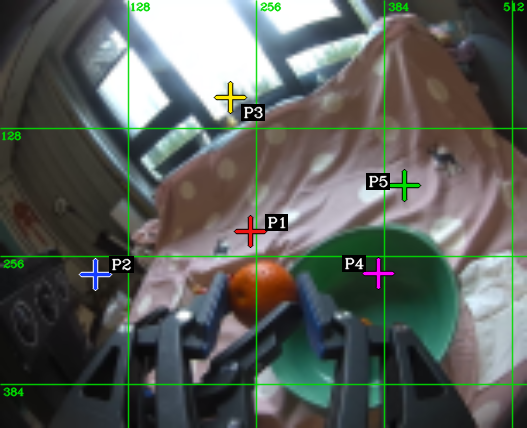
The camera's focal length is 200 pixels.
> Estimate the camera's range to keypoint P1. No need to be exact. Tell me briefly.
Keypoint P1 lies at roughly 0.51 m from the camera.
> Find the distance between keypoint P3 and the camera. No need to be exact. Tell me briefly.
The camera is separated from keypoint P3 by 1.13 m.
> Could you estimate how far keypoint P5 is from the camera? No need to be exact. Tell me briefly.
The distance from the camera to keypoint P5 is 0.33 m.
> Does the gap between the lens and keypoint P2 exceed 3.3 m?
no
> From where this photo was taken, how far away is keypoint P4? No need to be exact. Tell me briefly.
Keypoint P4 sits 0.24 m from the camera.
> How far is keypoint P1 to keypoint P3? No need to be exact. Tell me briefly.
The vector from keypoint P1 to keypoint P3 has a length of 1.07 m.
